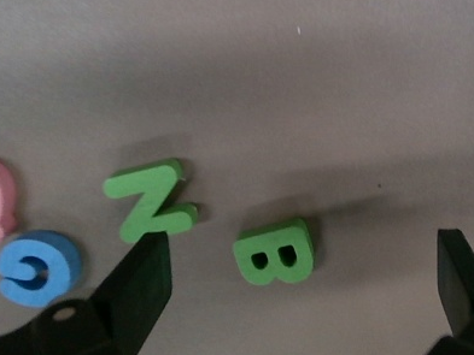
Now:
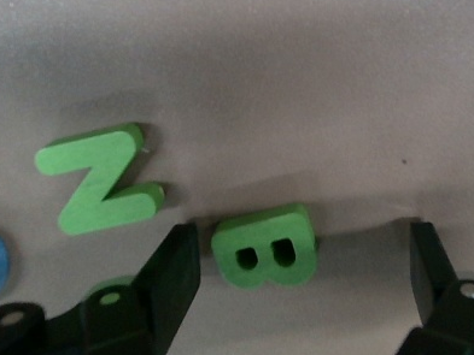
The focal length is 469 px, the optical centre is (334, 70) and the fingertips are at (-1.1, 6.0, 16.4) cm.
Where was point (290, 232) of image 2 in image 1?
[292, 240]
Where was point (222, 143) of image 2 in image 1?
[240, 171]
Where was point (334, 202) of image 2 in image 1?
[327, 216]
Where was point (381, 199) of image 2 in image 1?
[364, 212]
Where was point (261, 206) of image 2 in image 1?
[270, 220]
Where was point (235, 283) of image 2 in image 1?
[252, 279]
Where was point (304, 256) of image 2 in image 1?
[304, 259]
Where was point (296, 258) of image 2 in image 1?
[297, 260]
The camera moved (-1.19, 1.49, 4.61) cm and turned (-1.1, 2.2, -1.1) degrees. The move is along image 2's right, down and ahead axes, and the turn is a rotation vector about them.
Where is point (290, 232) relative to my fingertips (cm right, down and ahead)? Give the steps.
Same point in image 1: (292, 240)
Lens distortion: small
With the camera's turn undone = (292, 240) rotated by (1.1, -2.2, 1.1) degrees = (271, 230)
Parallax in x = 271 - 290 = -19 px
Pixels from centre = 271 - 334 = -63 px
Depth = (focal length * move right - pixels from centre * move ahead) / parallax = (469 * (-1.19) - (-63) * 4.61) / (-19) = (-558.11 - (-290.43)) / (-19) = -267.68 / (-19) = 14.1 cm
Right of the camera = (x - centre x) * depth / focal length = (290 - 334) * 14.1 / 469 = -1.3 cm
Down from the camera = (y - centre y) * depth / focal length = (232 - 70) * 14.1 / 469 = 4.9 cm
Offset = (right, down, depth) - fingertips = (-1.3, 4.9, 14.1) - (-1.1, 6.0, 16.4) = (-0.2, -1.1, -2.3) cm
Between the fingers? maybe
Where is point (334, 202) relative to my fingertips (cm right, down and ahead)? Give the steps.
Same point in image 1: (327, 216)
Lens distortion: small
With the camera's turn undone = (327, 216) rotated by (1.1, -2.2, 1.1) degrees = (306, 206)
Parallax in x = 306 - 334 = -28 px
Pixels from centre = 306 - 334 = -28 px
Depth = (focal length * move right - pixels from centre * move ahead) / parallax = (469 * (-1.19) - (-28) * 4.61) / (-28) = (-558.11 - (-129.08)) / (-28) = -429.03 / (-28) = 15.3 cm
Right of the camera = (x - centre x) * depth / focal length = (334 - 334) * 15.3 / 469 = 0.0 cm
Down from the camera = (y - centre y) * depth / focal length = (202 - 70) * 15.3 / 469 = 4.3 cm
Offset = (right, down, depth) - fingertips = (0.0, 4.3, 15.3) - (-1.1, 6.0, 16.4) = (1.1, -1.7, -1.1) cm
Between the fingers? maybe
